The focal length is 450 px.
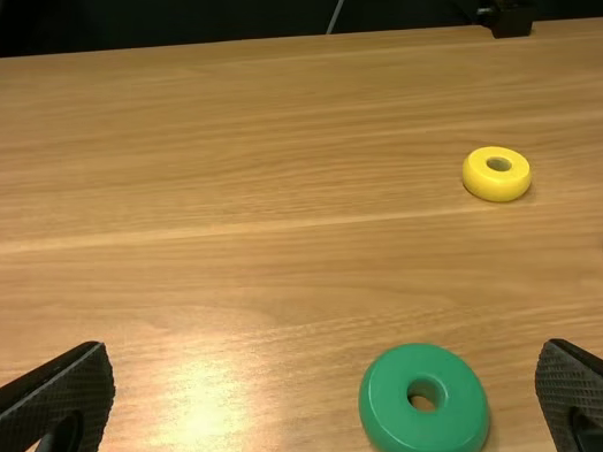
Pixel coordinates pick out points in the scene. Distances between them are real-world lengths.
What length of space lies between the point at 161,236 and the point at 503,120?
308mm

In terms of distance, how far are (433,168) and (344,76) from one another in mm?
182

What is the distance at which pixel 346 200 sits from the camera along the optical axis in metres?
0.33

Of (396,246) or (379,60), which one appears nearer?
(396,246)

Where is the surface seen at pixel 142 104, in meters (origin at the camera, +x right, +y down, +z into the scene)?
(-0.163, -0.125, 0.461)

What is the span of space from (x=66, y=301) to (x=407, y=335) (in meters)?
0.20

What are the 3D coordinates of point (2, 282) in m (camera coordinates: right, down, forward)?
(-0.190, 0.036, 0.293)

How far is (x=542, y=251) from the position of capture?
28.0 centimetres

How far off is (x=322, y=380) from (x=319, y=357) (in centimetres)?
1.3

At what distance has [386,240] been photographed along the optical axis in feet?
0.97

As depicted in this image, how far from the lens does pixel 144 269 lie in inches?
11.53

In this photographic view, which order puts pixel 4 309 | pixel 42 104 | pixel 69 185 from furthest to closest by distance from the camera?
pixel 42 104 > pixel 69 185 > pixel 4 309

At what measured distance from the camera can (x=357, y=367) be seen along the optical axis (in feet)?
0.76

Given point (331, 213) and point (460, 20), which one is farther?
point (460, 20)

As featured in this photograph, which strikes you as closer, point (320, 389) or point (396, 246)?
point (320, 389)

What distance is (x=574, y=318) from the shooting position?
0.24m

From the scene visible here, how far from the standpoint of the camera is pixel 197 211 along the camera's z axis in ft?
1.09

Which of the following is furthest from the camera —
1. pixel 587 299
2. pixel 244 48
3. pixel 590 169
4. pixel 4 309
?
pixel 244 48

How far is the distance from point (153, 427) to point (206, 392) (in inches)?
1.10

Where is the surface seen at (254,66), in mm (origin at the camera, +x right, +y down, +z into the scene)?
(-53, -184, 512)

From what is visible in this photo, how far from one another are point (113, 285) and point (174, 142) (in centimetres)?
16.4

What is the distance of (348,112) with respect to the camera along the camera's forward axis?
42.4 cm

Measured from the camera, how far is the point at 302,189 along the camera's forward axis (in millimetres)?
342
